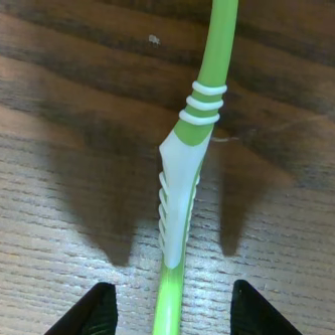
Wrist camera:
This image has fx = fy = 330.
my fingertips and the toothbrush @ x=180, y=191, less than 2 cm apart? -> No
